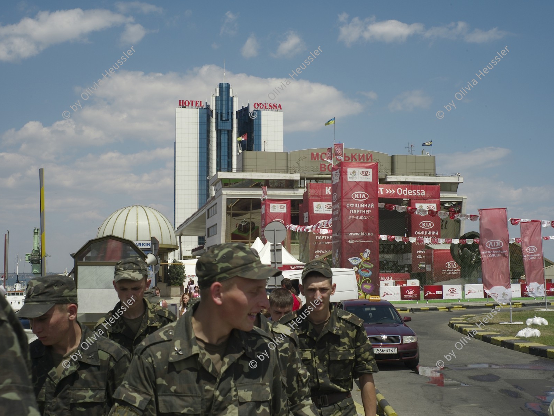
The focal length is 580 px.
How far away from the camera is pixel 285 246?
225 feet

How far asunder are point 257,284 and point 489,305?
3586cm

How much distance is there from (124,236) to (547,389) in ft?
133

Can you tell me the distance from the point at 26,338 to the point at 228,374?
1.15m

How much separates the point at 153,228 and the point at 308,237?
665 inches

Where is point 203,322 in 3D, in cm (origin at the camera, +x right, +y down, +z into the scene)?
(-31, 48, 246)

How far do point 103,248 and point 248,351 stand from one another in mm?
11708

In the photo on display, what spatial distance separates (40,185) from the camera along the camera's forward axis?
1820cm

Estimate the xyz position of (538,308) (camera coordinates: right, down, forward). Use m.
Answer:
(14.37, 5.54, 31.87)

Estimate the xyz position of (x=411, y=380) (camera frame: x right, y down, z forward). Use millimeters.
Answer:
(2771, 3542, 11972)

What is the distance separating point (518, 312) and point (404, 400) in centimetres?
2158

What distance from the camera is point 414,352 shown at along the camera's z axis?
43.8 feet

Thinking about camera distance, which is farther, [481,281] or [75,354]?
[481,281]

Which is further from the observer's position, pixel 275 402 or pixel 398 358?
pixel 398 358

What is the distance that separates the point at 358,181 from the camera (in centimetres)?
3228

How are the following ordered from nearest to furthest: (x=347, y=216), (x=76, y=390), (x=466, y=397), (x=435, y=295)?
(x=76, y=390) < (x=466, y=397) < (x=347, y=216) < (x=435, y=295)

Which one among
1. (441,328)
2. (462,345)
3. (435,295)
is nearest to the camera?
(462,345)

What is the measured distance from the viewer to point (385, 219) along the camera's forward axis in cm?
7485

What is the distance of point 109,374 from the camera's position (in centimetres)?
339

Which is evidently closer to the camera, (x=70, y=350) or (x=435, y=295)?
(x=70, y=350)

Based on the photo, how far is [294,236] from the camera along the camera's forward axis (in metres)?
78.7

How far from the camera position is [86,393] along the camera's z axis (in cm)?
330

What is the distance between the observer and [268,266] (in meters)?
2.58
